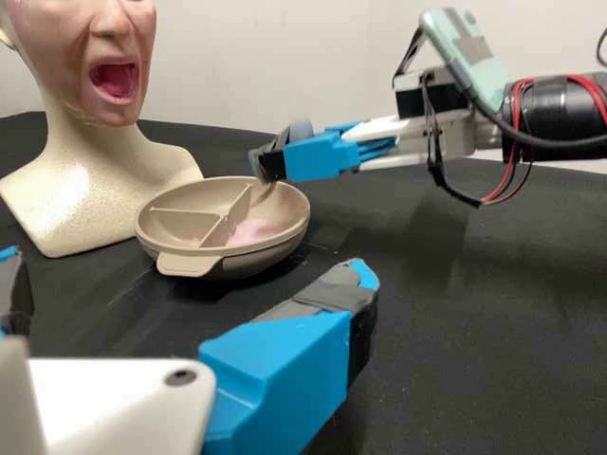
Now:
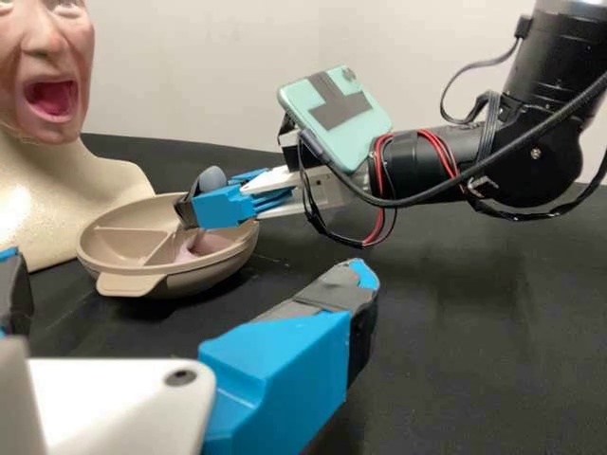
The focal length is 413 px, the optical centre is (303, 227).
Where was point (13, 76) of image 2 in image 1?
[81, 57]
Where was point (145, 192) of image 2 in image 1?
[195, 176]
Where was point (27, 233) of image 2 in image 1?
[86, 212]
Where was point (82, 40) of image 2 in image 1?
[145, 23]
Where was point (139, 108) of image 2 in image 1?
[185, 94]
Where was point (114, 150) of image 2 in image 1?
[160, 135]
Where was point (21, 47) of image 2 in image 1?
[89, 29]
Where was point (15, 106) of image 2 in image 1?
[81, 88]
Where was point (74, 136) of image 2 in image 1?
[134, 119]
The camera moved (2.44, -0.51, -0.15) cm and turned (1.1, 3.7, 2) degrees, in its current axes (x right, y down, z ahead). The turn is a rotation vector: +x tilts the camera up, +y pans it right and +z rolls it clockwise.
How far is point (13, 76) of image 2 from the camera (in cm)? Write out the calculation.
Same point in image 1: (81, 57)
Lens distortion: small
Corrected for the turn = (81, 57) rotated by (-1.1, -3.7, -2) degrees = (41, 68)
Disparity in x = 41 - 13 = 28 px
Pixels from centre = 41 - 303 = -262 px
Depth = (focal length · move right - pixels from centre · move ahead) / disparity = (413 · 2.44 - (-262) · (-0.15)) / 28 = (1007.72 - 39.3) / 28 = 968.42 / 28 = 34.6 cm
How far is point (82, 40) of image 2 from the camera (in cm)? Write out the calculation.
Same point in image 1: (145, 23)
Lens distortion: small
Corrected for the turn = (145, 23) rotated by (-1.1, -3.7, -2) degrees = (108, 33)
Disparity in x = 108 - 82 = 26 px
Pixels from centre = 108 - 303 = -195 px
Depth = (focal length · move right - pixels from centre · move ahead) / disparity = (413 · 2.44 - (-195) · (-0.15)) / 26 = (1007.72 - 29.25) / 26 = 978.47 / 26 = 37.6 cm
